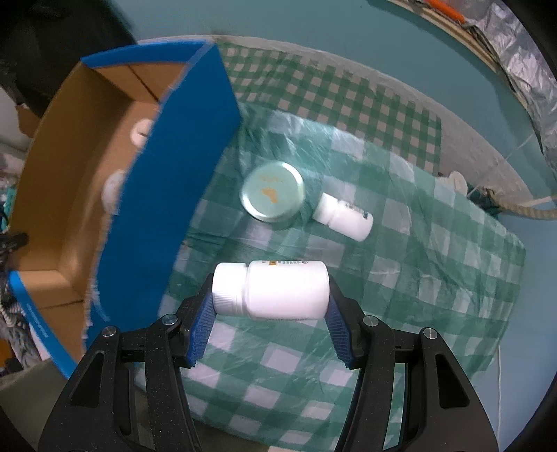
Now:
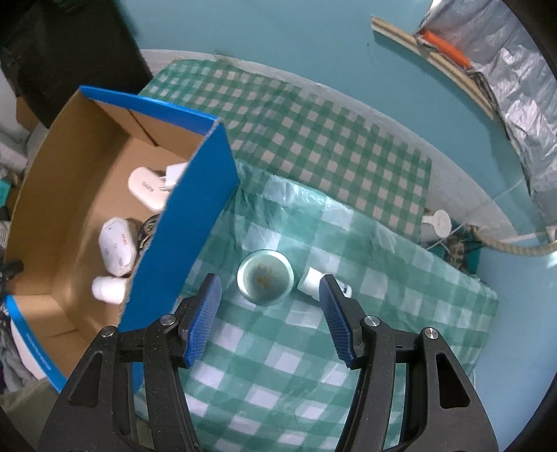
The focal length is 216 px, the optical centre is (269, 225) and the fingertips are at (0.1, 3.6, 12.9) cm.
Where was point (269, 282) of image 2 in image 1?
[276, 194]
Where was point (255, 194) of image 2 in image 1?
[259, 128]
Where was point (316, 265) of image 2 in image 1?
[331, 193]
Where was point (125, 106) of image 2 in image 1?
[123, 61]
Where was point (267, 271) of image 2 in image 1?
[274, 182]
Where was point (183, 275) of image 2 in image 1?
[185, 218]
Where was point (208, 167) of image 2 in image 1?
[201, 91]
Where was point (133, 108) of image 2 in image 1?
[132, 60]
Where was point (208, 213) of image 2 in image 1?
[209, 148]
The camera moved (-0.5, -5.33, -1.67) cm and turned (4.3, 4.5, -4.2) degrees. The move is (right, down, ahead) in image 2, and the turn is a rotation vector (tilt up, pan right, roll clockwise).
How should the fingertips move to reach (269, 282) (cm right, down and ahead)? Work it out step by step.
Same point in image 1: (276, 194)
Lens distortion: small
With the camera's turn undone = (276, 194) rotated by (-4.3, -4.5, 4.2) degrees = (261, 210)
Disparity in y = 210 - 282 = -72 px
Pixels from centre = 210 - 225 = -15 px
Depth = (focal length * move down - pixels from centre * move ahead) / disparity = (216 * (-5.33) - (-15) * (-1.67)) / (-72) = (-1151.28 - 25.05) / (-72) = -1176.33 / (-72) = 16.3 cm
Right of the camera ~ 0.0 cm
Down from the camera ~ 4.5 cm
From the fingertips = (right, down, depth) - fingertips = (0.0, 4.5, 16.3) - (0.1, 3.6, 12.9) = (-0.1, 0.9, 3.4) cm
Between the fingers? no
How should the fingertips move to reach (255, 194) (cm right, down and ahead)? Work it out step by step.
Same point in image 1: (259, 128)
Lens distortion: too large to triangulate
Depth ~ 23.8 cm
Right of the camera = (x - centre x) * depth / focal length = (255 - 269) * 23.8 / 216 = -1.5 cm
Down from the camera = (y - centre y) * depth / focal length = (194 - 225) * 23.8 / 216 = -3.4 cm
From the fingertips = (right, down, depth) - fingertips = (-1.5, -3.4, 23.8) - (0.1, 3.6, 12.9) = (-1.6, -7.0, 10.9) cm
Between the fingers? no
